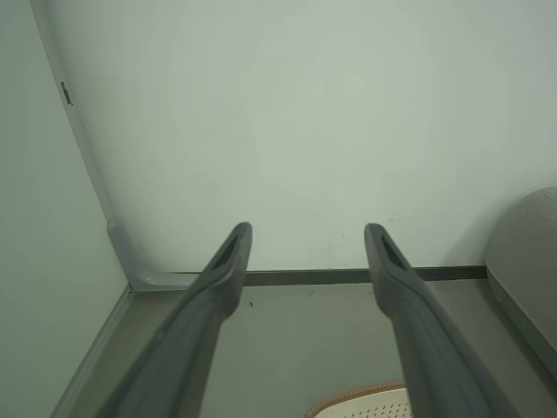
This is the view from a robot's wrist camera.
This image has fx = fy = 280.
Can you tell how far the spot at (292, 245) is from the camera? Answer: 27.3 inches from the camera.
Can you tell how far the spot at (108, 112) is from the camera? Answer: 21.8 inches from the camera.
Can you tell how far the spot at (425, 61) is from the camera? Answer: 18.9 inches from the camera.
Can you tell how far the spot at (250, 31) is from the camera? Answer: 18.9 inches from the camera.
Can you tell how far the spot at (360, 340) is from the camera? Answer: 23.6 inches from the camera.
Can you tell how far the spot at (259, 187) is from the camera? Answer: 24.4 inches from the camera.
